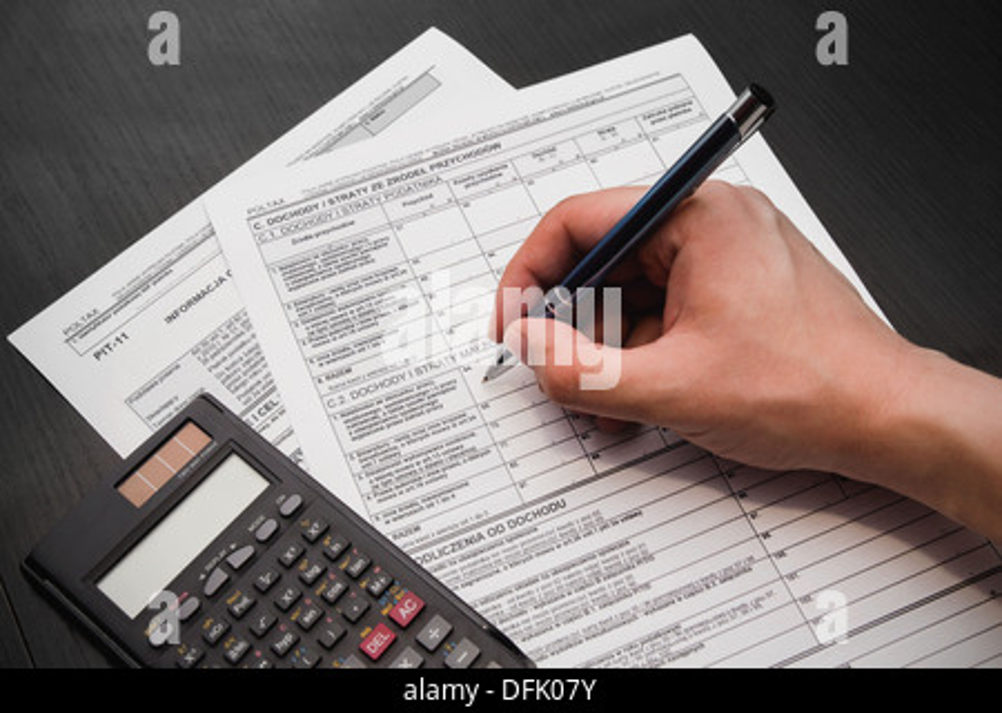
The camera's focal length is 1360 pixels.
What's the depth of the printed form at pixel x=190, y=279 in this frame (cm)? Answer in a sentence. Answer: Along the camera's viewing axis, the printed form at pixel x=190, y=279 is 46 cm out.
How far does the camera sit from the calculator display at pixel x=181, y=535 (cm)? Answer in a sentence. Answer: The calculator display at pixel x=181, y=535 is at a depth of 41 cm.
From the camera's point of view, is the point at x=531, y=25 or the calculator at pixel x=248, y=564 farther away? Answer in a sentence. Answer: Out of the calculator at pixel x=248, y=564 and the point at x=531, y=25, the one further from the camera is the point at x=531, y=25.
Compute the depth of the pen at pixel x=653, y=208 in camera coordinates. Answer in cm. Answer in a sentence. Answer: From the look of it, the pen at pixel x=653, y=208 is 42 cm from the camera.
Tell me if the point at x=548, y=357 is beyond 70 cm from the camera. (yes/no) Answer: No.
